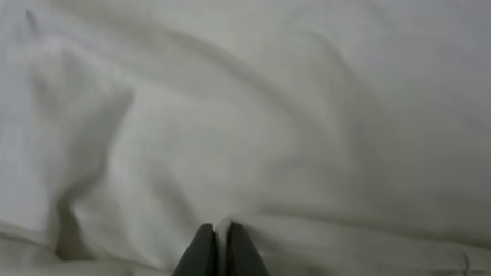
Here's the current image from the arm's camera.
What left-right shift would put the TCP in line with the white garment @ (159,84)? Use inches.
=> Something like 1.0 inches to the left.
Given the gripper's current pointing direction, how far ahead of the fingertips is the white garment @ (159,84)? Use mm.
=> Roughly 52 millimeters.
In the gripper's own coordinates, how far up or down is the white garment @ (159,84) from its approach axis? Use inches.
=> You'd move 1.1 inches up.
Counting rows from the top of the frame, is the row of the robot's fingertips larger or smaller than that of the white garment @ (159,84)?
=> The row number is larger for the robot's fingertips.
